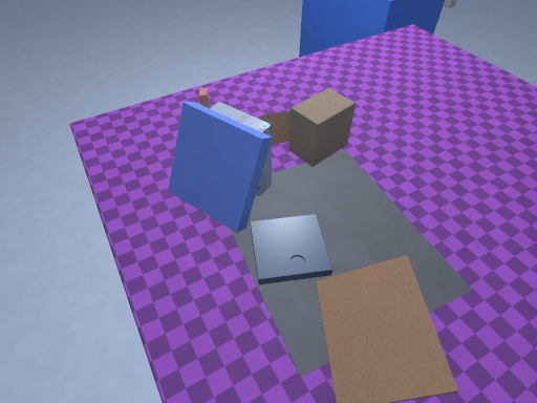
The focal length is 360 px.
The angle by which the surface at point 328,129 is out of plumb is 0 degrees.
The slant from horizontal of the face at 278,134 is 69 degrees.
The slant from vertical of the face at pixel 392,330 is 64 degrees.
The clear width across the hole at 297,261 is 22 mm.
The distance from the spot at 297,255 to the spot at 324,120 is 232 mm.
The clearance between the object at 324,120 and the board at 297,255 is 123 mm.
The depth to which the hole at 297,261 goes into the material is 4 mm.
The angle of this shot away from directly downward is 41 degrees.
